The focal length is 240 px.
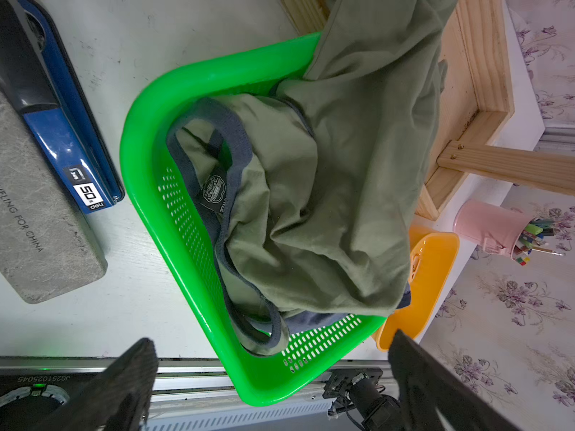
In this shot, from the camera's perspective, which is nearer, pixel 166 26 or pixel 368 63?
pixel 368 63

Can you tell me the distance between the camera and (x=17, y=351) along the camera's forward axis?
0.239m

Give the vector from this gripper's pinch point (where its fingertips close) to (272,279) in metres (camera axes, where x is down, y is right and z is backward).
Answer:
(0.000, -0.008, -0.103)

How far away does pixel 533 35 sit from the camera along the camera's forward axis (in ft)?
1.651

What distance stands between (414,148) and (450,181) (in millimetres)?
346

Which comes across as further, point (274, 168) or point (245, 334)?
point (245, 334)

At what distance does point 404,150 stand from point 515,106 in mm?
600

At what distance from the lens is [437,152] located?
46.2 cm

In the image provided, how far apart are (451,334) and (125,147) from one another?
0.949 meters

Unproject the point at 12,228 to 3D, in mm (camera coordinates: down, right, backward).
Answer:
(10, -219, -180)

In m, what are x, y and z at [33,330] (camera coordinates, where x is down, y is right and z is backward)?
(0.113, -0.266, -0.240)

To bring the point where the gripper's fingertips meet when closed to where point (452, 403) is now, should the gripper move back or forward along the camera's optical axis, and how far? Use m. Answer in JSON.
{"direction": "back", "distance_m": 0.028}

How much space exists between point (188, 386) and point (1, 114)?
0.377 m

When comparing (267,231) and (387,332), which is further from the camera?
(387,332)

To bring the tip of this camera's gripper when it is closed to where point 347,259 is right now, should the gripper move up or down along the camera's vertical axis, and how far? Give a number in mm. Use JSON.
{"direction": "up", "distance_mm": 19}

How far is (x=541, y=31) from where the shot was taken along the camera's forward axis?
1.609 feet

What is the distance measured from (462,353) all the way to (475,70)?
2.339 ft

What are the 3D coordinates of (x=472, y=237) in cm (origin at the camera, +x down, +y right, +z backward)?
(4.7, 42.1, -57.6)

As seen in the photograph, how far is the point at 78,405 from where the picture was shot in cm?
6.0

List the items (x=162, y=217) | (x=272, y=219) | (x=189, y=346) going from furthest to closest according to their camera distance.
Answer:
(x=189, y=346)
(x=272, y=219)
(x=162, y=217)

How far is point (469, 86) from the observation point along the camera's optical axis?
17.53 inches

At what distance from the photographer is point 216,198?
0.218m

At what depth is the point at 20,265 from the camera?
0.191 meters

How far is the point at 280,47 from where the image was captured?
0.176 meters

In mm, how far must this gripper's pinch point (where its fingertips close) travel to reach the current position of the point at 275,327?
155

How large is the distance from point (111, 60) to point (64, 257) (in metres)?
0.167

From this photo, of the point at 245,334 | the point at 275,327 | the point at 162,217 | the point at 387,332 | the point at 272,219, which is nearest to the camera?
the point at 162,217
